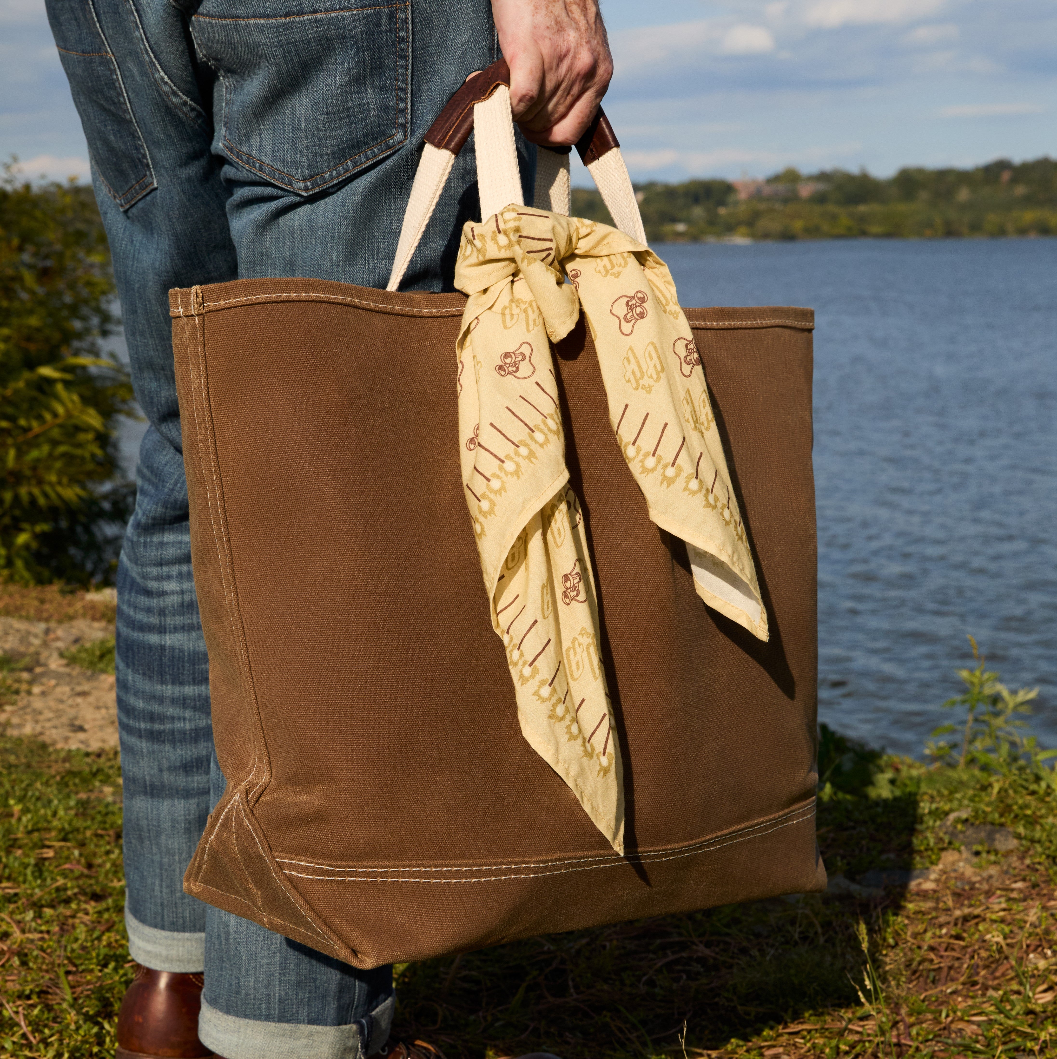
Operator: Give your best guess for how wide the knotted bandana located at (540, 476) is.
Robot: 7.3 inches
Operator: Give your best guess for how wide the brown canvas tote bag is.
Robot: 20.6 inches
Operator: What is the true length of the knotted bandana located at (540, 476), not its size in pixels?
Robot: 18.4 inches
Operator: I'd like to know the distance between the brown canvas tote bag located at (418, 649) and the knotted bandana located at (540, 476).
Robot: 5.9 inches
